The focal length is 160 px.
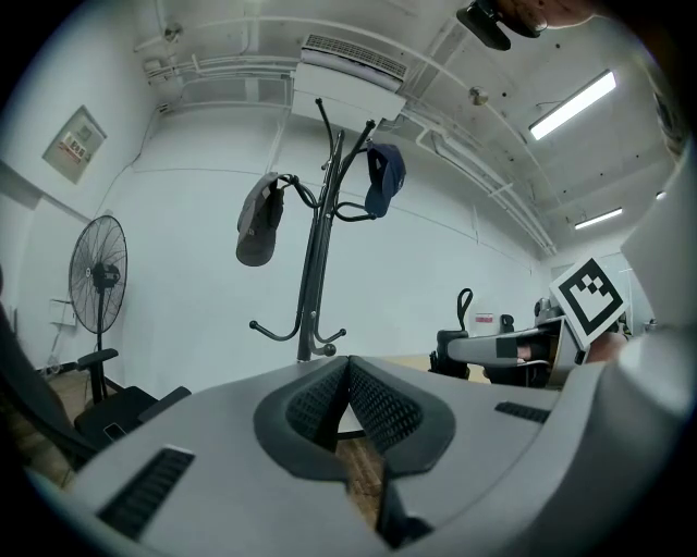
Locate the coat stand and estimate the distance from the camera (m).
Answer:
[319, 256], 0.403 m

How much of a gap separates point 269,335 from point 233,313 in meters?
0.914

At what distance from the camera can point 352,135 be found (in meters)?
1.580

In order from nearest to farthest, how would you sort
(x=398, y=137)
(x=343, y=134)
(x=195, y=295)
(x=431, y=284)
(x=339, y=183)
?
(x=339, y=183) < (x=343, y=134) < (x=195, y=295) < (x=431, y=284) < (x=398, y=137)

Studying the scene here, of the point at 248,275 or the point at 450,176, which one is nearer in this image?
the point at 248,275

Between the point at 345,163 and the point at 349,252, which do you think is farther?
the point at 349,252

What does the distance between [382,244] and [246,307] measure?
124.9cm

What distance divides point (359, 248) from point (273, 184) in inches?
40.15

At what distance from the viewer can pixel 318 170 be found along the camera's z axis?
1.418 m

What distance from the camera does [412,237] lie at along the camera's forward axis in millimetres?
1632

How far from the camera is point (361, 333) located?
1299mm

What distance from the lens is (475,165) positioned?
158.1 cm

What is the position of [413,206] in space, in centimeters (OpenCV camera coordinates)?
(74.1, -81.8, 172.0)

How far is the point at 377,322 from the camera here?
4.457 ft

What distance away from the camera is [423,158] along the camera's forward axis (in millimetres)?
1948

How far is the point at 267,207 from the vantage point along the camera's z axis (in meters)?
0.472

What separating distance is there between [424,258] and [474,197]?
73.11 inches

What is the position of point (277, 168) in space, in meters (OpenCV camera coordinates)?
(-0.656, -1.020, 1.295)
